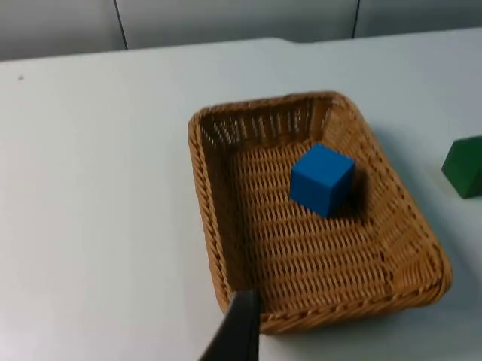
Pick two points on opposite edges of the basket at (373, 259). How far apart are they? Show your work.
True size ≈ 19.7 cm
Edges: (203, 229), (405, 189)
Size in pixels = √((405 − 203)² + (229 − 189)²) = 206 px
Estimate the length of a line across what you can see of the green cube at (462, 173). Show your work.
True size ≈ 6.5 cm
Edges: (462, 139), (462, 197)
Size in pixels = 197 − 139 = 58 px
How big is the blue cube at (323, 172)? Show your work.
True size ≈ 6.6 cm
Edges: (307, 207), (334, 152)
Size in pixels = √((334 − 307)² + (207 − 152)²) = 61 px
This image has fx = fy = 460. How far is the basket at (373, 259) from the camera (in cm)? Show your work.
Distance = focal length × true size ÷ size in pixels = 460 × 19.7 ÷ 206 = 44.0 cm
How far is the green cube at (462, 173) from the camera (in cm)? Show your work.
Distance = focal length × true size ÷ size in pixels = 460 × 6.5 ÷ 58 = 51.6 cm
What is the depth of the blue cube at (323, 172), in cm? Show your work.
Distance = focal length × true size ÷ size in pixels = 460 × 6.6 ÷ 61 = 49.8 cm
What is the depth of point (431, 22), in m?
0.835
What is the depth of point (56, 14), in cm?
76.8
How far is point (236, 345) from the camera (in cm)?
8.5
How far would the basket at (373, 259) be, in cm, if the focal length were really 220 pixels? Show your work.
Distance = focal length × true size ÷ size in pixels = 220 × 19.7 ÷ 206 = 21.0 cm
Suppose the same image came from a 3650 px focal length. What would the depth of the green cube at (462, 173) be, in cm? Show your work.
Distance = focal length × true size ÷ size in pixels = 3650 × 6.5 ÷ 58 = 409.1 cm
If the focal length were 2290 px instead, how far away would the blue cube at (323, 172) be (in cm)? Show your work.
Distance = focal length × true size ÷ size in pixels = 2290 × 6.6 ÷ 61 = 247.8 cm
